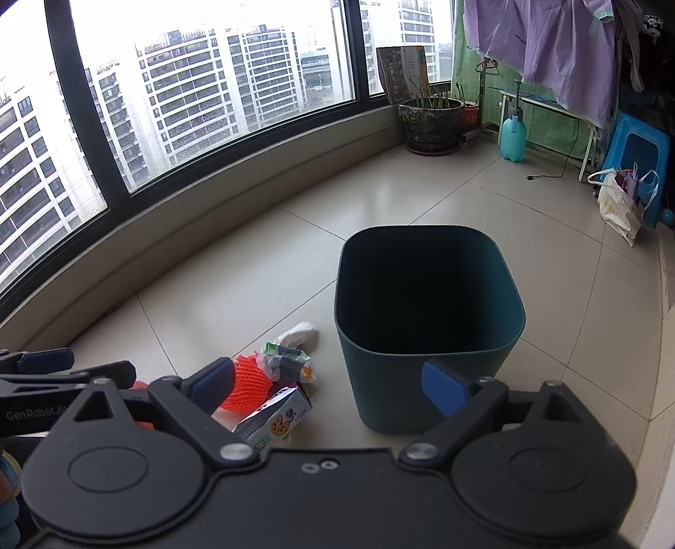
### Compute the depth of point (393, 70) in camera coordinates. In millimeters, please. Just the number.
1379

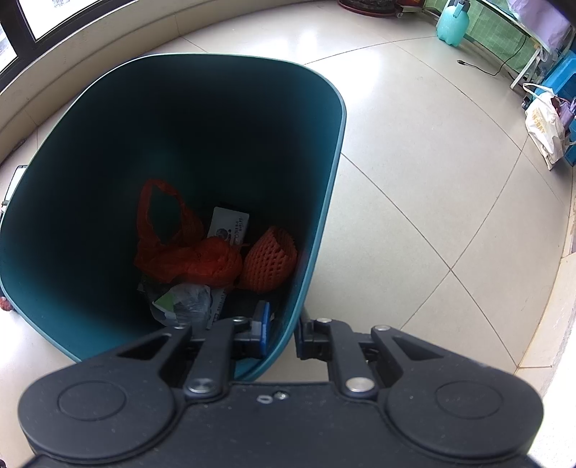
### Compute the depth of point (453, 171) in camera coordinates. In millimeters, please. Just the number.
517

